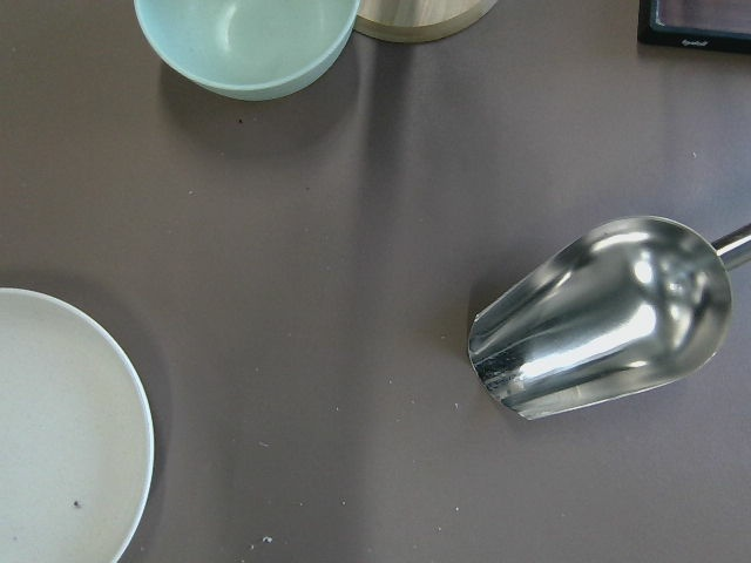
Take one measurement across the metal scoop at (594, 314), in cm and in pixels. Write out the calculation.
True size ~ 15.1 cm
Opposite edges: (468, 350), (728, 278)
Apparent size = sqrt((728 - 468)**2 + (350 - 278)**2) = 270 px
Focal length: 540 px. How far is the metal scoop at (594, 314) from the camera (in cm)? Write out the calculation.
Distance = focal length * true size / apparent size = 540 * 15.1 / 270 = 30.2 cm
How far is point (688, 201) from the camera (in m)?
0.353
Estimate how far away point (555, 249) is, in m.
0.353
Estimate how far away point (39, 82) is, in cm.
37.4
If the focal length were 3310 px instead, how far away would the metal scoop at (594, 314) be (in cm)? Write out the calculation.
Distance = focal length * true size / apparent size = 3310 * 15.1 / 270 = 185.1 cm
